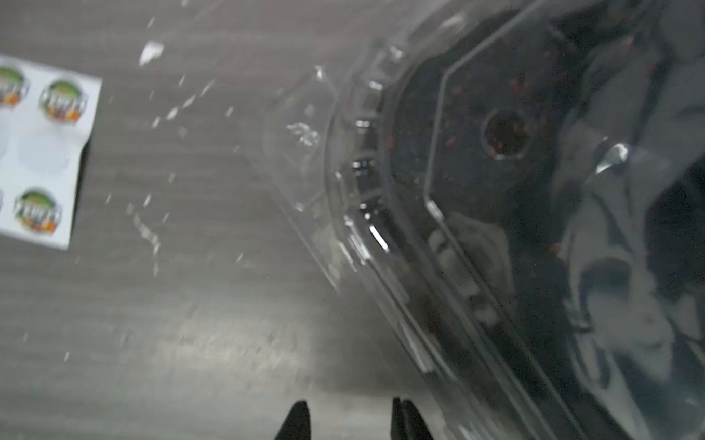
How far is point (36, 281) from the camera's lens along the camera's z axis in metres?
0.161

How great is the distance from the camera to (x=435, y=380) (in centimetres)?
14.4

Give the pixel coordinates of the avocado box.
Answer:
[580,173]

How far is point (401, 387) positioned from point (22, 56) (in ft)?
0.714

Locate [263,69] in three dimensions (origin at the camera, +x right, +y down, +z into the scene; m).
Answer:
(-0.039, -0.061, 0.152)

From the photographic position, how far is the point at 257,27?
0.152 m

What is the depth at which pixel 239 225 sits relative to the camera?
0.153 meters

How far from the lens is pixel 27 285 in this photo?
6.36 inches

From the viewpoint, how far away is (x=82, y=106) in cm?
15.8

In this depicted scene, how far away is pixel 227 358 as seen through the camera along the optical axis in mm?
155

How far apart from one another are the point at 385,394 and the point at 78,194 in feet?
0.521

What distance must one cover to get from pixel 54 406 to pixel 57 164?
4.02 inches

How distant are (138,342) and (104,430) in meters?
0.041

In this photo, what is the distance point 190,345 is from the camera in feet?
0.511

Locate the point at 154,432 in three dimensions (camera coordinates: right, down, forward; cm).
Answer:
(-8.8, 8.8, 15.7)
